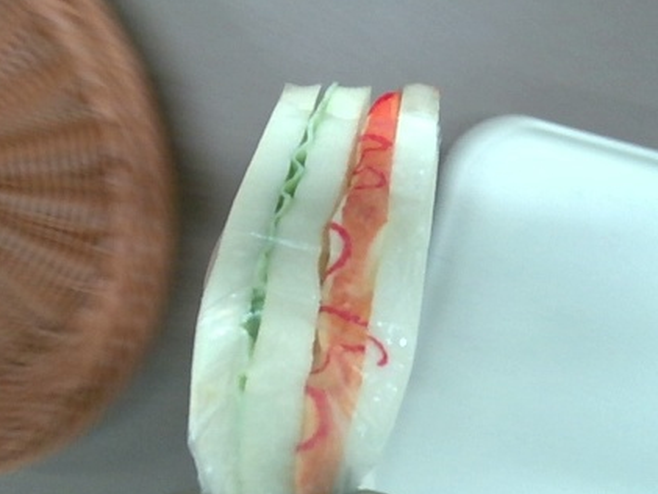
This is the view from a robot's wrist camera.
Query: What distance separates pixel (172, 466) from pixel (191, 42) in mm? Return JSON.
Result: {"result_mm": 231}
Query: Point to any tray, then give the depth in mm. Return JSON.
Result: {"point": [630, 372], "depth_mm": 319}
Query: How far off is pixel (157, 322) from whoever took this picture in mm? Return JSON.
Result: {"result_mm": 323}
